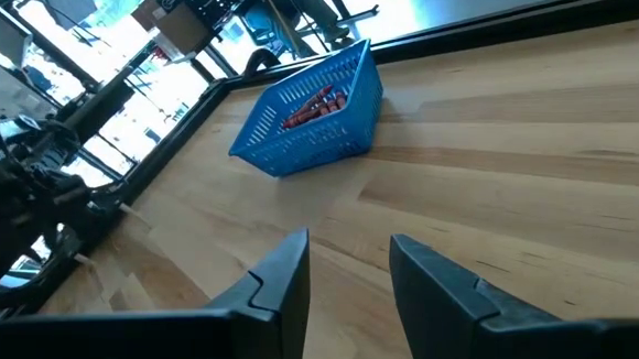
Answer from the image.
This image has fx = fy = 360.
Q: How far does the blue basket @ (298, 152) lie from the point of view of this shot? Answer in metres. Return JSON.
A: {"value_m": 0.349}
Q: Which one is farther, camera-wise: point (434, 216) or point (101, 116)? Return JSON.
A: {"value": "point (101, 116)"}
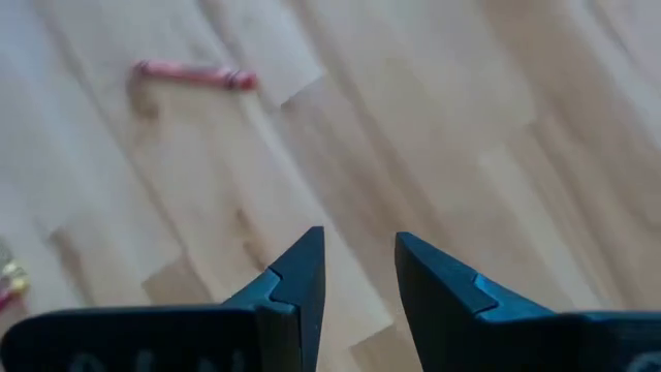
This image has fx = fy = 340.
Q: How far does the red crayon @ (193, 75) lie from the point of view of this shot? Answer in metres. Return JSON.
A: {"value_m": 0.209}
Q: Which one is farther, camera-wise: point (548, 277) or point (189, 173)? Return JSON.
A: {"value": "point (189, 173)"}
